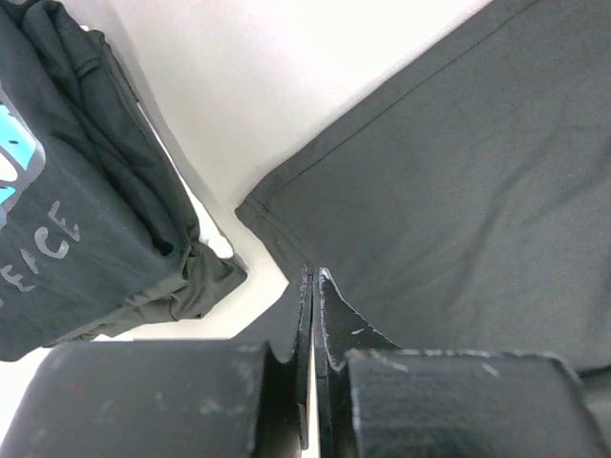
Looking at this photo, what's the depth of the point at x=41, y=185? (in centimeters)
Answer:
23.8 cm
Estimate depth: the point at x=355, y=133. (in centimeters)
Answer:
23.1 cm
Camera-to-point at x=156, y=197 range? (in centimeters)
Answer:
22.9 cm
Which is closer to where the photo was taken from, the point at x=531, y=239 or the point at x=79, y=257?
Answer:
the point at x=531, y=239
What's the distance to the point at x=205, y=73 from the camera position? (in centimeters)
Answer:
25.4 cm
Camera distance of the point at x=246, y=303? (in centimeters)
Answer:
30.0 cm
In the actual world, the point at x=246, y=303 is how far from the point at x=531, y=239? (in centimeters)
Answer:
20.6 cm
